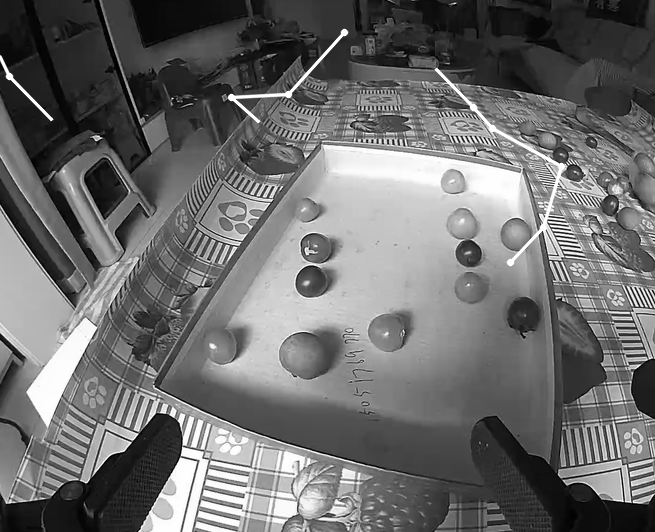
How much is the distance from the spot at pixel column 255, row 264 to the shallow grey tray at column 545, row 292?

0.207 m

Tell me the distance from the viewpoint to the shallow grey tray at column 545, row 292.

0.195 m

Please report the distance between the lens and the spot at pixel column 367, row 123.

0.482 m

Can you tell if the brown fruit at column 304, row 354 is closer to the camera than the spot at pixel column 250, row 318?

yep

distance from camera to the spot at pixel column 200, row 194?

0.292 m

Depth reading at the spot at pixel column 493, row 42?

2.854 m

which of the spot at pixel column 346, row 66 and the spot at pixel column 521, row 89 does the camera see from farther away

the spot at pixel column 346, row 66

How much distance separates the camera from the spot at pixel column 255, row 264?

0.260 m

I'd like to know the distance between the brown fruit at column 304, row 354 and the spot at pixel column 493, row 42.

4.048 m

